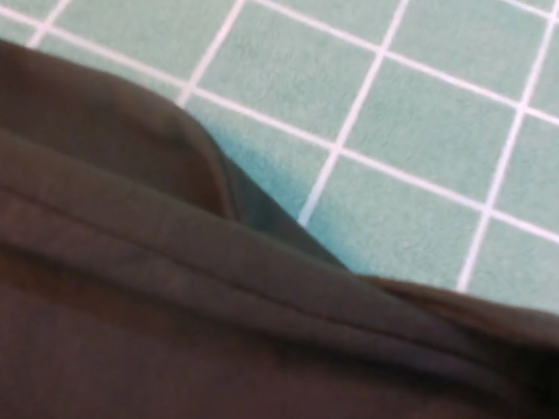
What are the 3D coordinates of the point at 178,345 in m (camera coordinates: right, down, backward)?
(-0.024, 0.033, -0.173)

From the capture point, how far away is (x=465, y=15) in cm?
22.2

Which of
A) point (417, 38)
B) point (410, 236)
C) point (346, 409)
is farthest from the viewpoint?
point (417, 38)

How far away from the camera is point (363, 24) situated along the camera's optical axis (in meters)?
0.22

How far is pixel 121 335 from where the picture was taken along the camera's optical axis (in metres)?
0.17

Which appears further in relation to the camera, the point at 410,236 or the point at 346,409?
the point at 410,236

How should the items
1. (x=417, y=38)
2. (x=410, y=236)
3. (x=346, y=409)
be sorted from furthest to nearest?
(x=417, y=38)
(x=410, y=236)
(x=346, y=409)

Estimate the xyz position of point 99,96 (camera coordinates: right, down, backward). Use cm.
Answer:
(-5.1, -3.2, -20.9)

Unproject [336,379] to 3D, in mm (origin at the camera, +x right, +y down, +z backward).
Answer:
(14, 41, -168)

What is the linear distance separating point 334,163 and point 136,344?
0.07 meters

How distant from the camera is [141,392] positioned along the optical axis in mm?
171

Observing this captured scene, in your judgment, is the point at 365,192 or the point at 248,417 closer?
the point at 248,417

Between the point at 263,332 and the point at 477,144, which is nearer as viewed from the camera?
the point at 263,332

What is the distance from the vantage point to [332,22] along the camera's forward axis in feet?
0.72

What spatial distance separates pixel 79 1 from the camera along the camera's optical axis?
220mm

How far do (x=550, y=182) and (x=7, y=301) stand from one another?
149 millimetres

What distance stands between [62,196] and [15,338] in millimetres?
36

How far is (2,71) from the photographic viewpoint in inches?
8.18

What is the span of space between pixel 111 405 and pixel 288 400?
0.04 meters

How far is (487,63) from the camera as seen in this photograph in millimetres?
215

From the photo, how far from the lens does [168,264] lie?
176 millimetres

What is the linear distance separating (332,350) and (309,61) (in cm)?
9.2

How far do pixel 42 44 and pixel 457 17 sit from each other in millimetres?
126
